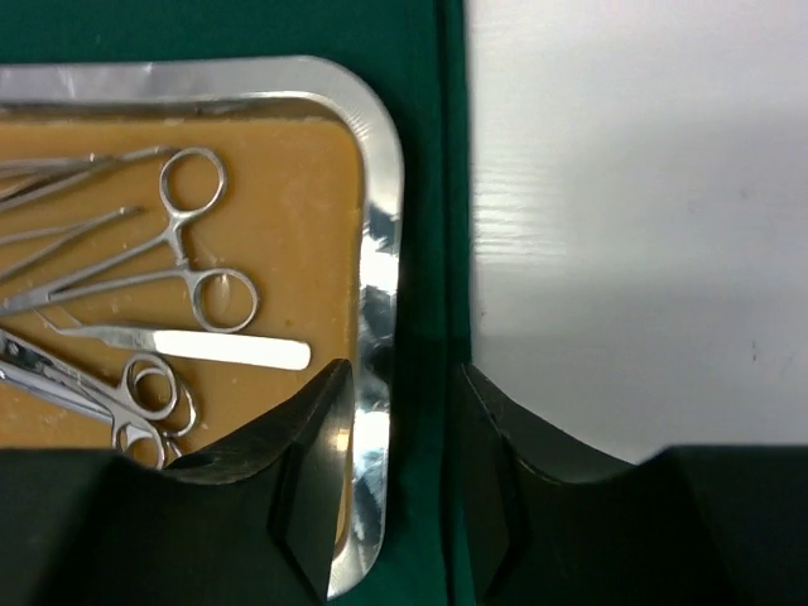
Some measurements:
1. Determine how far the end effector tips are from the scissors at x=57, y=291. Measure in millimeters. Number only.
151
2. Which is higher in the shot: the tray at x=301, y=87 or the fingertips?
the tray at x=301, y=87
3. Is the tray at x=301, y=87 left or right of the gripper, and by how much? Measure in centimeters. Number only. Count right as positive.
-2.8
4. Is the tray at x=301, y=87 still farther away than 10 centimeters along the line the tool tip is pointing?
no
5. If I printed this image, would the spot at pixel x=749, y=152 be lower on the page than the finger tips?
no
